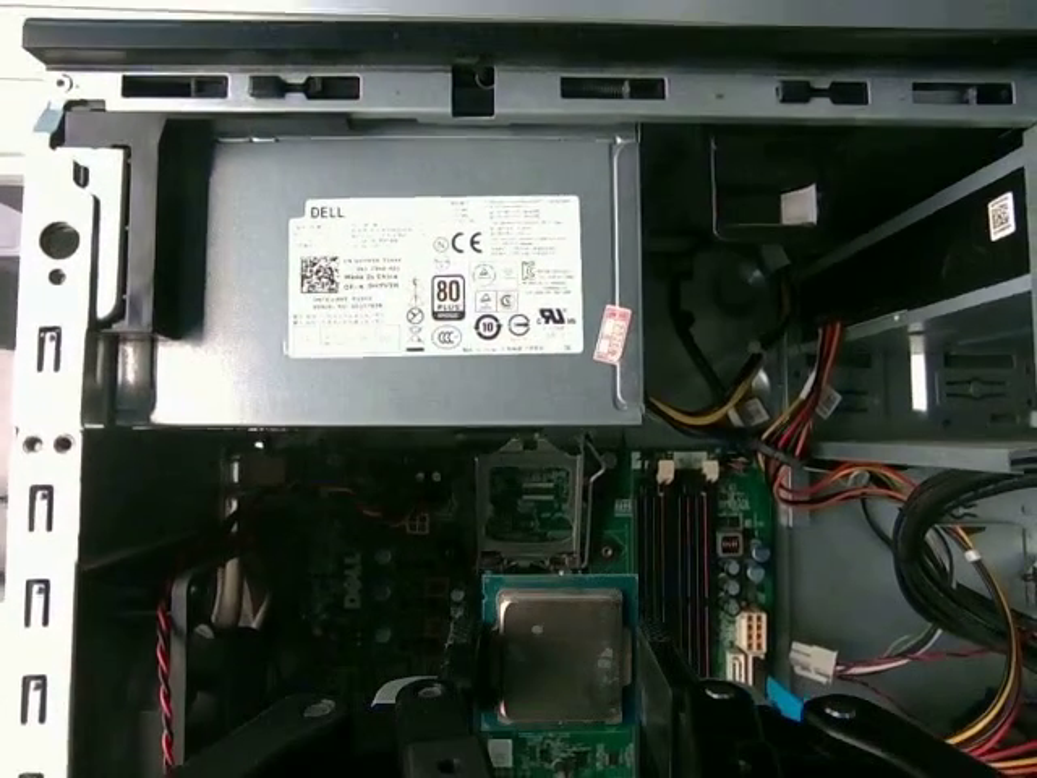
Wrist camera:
the depth at the open socket at x=529, y=501 in mm? A rough figure will do.
307 mm
How wide is the boxy grey power supply at x=389, y=276 from the gripper's point of view in mm? A rough figure will do.
79 mm
Report the longest visible dimension of the boxy grey power supply at x=389, y=276. (Unit: mm) A rough figure will do.
115 mm
How far does the cpu at x=559, y=647 lie from the point of view of this shot in mm? A rough figure will do.
152 mm
How far is the boxy grey power supply at x=389, y=276 from where the picture was taken in mm? A rough figure will do.
169 mm
